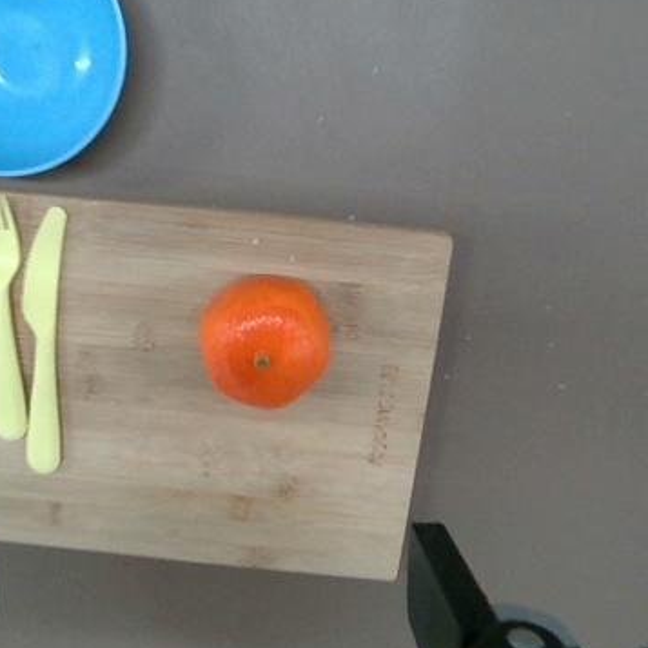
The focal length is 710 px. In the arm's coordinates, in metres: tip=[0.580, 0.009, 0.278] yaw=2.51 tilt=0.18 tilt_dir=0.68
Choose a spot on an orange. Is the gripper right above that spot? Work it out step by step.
Orange: pixel (264, 327)
Spot straight below the gripper: (249, 260)
Error right in the image ≈ 0.009 m
Error up in the image ≈ -0.023 m
Image right, in the arm's axes = (cos(yaw), sin(yaw)) = (cos(2.51), sin(2.51)) = (-0.807, 0.590)
Image up, in the arm's axes = (-sin(yaw), cos(yaw)) = (-0.590, -0.807)
Move = error right × image right + error up × image up = 0.009 × (-0.807, 0.590) + (-0.023) × (-0.590, -0.807) = (0.006, 0.024) m
New position = tip + move = (0.580, 0.009) + (0.006, 0.024) = (0.586, 0.033) m
Distance to move = √(0.006² + 0.024²) = 0.025 m
Lined up (within 0.02 m)? 0.025 ≥ 0.02, so no
